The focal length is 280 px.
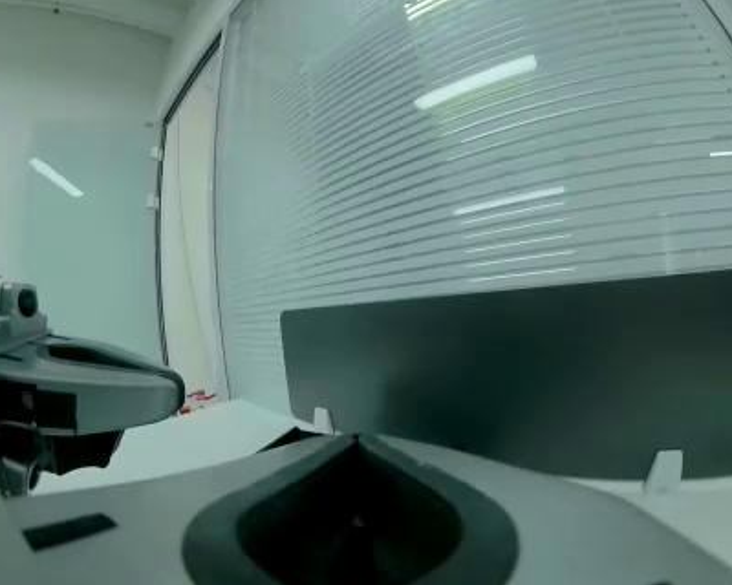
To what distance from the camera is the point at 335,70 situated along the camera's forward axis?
0.521 meters

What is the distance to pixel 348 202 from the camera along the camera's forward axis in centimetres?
50.7

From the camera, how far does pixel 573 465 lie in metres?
0.258

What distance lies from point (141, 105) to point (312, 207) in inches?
75.12

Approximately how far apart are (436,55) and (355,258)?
38.9cm

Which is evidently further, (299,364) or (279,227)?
(279,227)

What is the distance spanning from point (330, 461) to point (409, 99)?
525mm

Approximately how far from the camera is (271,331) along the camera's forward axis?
0.654 meters

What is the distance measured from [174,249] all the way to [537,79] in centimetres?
181.1

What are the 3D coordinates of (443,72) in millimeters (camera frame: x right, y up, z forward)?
(130, 364, 381)

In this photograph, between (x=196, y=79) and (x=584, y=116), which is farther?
(x=196, y=79)

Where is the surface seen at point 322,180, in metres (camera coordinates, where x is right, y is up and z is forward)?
(-0.088, 0.233, 0.546)

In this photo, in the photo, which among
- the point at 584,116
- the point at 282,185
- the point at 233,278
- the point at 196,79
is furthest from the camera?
the point at 196,79

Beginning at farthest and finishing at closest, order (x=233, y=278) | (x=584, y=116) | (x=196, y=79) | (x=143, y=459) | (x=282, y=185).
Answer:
(x=196, y=79) > (x=233, y=278) > (x=282, y=185) > (x=143, y=459) > (x=584, y=116)

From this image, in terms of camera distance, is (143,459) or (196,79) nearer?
(143,459)

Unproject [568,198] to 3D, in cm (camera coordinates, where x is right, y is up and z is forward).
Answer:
(25.4, 11.9, 29.6)

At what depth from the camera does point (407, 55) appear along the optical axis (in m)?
0.418

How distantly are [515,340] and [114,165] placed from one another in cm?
210.6

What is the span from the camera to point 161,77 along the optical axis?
1400 millimetres

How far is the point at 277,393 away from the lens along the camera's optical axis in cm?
64.9

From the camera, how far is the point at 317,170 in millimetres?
555

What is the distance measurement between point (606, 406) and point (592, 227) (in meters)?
0.210

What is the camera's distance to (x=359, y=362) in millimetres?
447
